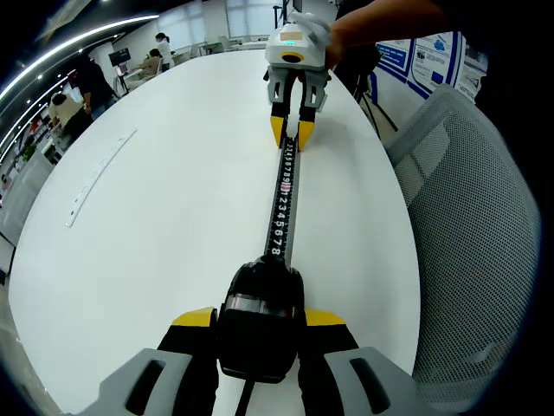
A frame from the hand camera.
Operator: Identify the one closer to the camera: the point at (241, 83) or the black tape measure case at (260, 323).
a) the black tape measure case at (260, 323)
b) the point at (241, 83)
Robot: a)
Operator: Does the point at (369, 334) sit beyond the 10 in mark from the camera?
a) No
b) Yes
Robot: a)
Operator: Is the point at (152, 137) in excess of 6 in from the lens?
a) No
b) Yes
Robot: b)
Operator: How far is the point at (160, 207) from me, looking through this camera?
a) 0.9 in
b) 8.9 in
c) 4.2 in
d) 2.0 in
Robot: b)
Operator: distance from camera to the point at (294, 376)?
a) 2.7 in
b) 4.8 in
Robot: b)
Operator: Depth check: which is nearer the camera, the point at (182, 194) or the point at (151, 169)?
a) the point at (182, 194)
b) the point at (151, 169)
Robot: a)
